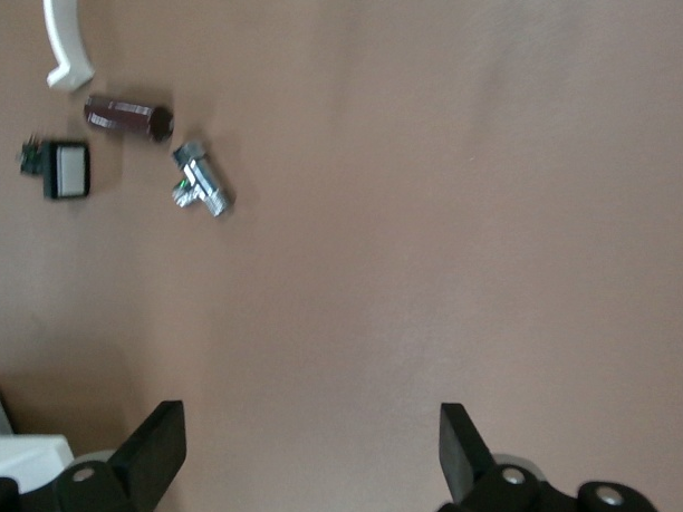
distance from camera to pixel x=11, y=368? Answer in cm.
Maybe 47.4 cm.
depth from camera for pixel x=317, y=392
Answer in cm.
About 38.1 cm from the camera.
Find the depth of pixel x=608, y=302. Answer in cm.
Roughly 30.2 cm from the viewpoint.
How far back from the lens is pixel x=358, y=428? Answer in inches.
Roughly 15.0 in from the viewpoint.
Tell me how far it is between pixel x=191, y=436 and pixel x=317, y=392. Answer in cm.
Somewhere around 15.4 cm.
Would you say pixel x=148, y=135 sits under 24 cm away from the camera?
No
